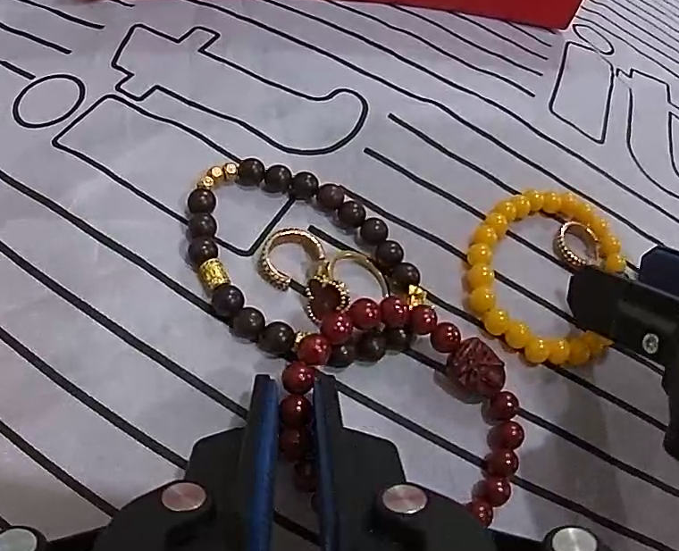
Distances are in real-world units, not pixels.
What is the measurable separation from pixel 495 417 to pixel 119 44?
17.9cm

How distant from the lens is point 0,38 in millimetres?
171

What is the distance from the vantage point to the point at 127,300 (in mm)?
132

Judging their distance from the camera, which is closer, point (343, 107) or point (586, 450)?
point (586, 450)

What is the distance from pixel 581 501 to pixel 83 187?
16.5 centimetres

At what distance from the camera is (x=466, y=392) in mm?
140

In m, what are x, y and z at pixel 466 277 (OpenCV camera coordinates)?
(0.037, 0.001, 0.158)

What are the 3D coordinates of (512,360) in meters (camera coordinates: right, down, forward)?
(0.049, 0.024, 0.148)

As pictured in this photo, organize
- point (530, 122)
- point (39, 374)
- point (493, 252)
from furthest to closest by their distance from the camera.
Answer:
point (530, 122) → point (493, 252) → point (39, 374)

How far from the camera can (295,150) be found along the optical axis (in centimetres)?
16.8

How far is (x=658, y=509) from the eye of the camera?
0.131m

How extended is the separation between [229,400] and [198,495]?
0.051 meters

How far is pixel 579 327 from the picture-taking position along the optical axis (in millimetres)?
158

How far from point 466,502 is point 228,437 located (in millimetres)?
65

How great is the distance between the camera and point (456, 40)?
0.722 feet

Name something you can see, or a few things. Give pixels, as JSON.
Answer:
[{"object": "dark red bead bracelet", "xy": [503, 436]}, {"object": "dark brown bead bracelet", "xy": [203, 223]}]

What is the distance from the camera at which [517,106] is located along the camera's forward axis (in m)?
0.204
